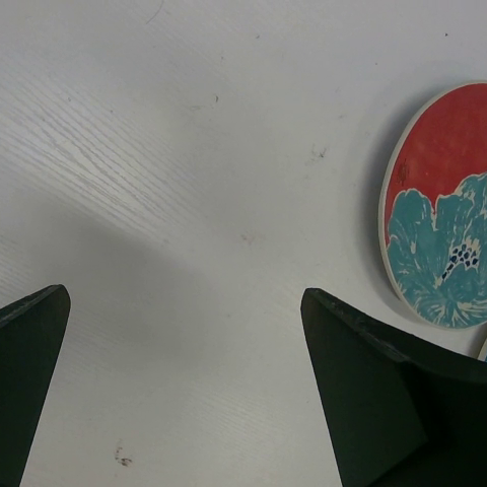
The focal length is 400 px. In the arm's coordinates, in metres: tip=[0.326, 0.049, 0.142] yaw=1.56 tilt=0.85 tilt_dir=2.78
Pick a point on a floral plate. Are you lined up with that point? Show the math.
Floral plate: at (453, 222)
Going straight down, the gripper lands at: (124, 256)
Offset right in the image: about 0.292 m
Offset up in the image: about 0.021 m
Image right, in the arm's axes = (cos(yaw), sin(yaw)) = (cos(1.56), sin(1.56)) = (0.011, 1.000)
Image up, in the arm's axes = (-sin(yaw), cos(yaw)) = (-1.000, 0.011)
Move = offset right * image right + offset up * image up = 0.292 * (0.011, 1.000) + 0.021 * (-1.000, 0.011) = (-0.018, 0.292) m
Target = tip + move = (0.326, 0.049) + (-0.018, 0.292) = (0.308, 0.341) m
Distance to move = sqrt((-0.018)^2 + 0.292^2) = 0.293 m
Lined up (within 0.02 m)? 0.293 >= 0.02, so no
